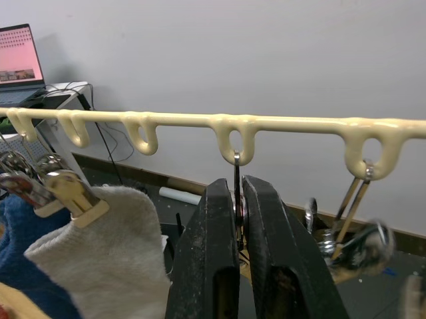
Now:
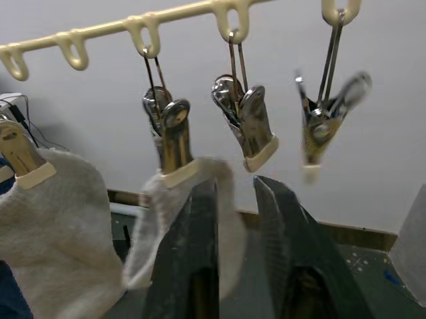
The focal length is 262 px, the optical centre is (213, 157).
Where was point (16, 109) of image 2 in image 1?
[83, 99]
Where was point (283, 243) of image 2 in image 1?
on the gripper
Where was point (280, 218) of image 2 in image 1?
on the gripper
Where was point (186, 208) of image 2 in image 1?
on the gripper
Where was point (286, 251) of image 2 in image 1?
on the gripper
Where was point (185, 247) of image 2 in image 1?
on the gripper
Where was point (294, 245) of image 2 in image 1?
on the gripper
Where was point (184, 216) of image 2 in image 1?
on the gripper
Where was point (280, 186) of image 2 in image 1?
on the gripper
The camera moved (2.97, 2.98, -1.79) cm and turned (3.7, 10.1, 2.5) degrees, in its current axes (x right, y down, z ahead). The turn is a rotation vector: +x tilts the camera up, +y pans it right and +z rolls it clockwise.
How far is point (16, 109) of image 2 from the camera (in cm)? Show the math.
Same point in image 1: (83, 99)
Lens distortion: small
With the camera's turn undone = (83, 99) rotated by (-3.7, -10.1, -2.5) degrees = (19, 118)
Parallax in y = 118 - 109 = 9 px, too small to triangulate
Depth by eye ≈ 88.6 cm
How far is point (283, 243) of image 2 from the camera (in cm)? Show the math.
Same point in image 1: it moves with the camera, so can't triangulate
Depth by eye ≈ 6.7 cm
